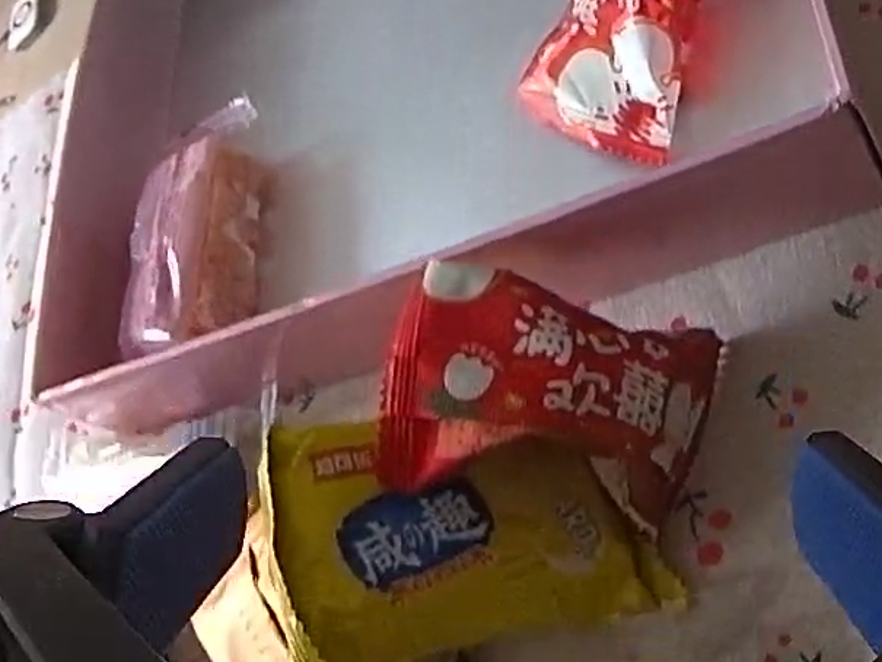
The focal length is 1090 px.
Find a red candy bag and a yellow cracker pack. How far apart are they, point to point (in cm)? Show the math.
Red candy bag: pixel (556, 376), depth ≈ 21.7 cm
Yellow cracker pack: pixel (461, 559), depth ≈ 21.6 cm
Difference in the image plane ≈ 4.3 cm
Depth difference = 21.7 − 21.6 = 0.1 cm
Total distance = √(difference in the image plane² + depth difference²) = √(4.3² + 0.1²) = 4.3 cm
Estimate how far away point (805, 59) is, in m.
0.267
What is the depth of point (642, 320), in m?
0.261
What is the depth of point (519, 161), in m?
0.302
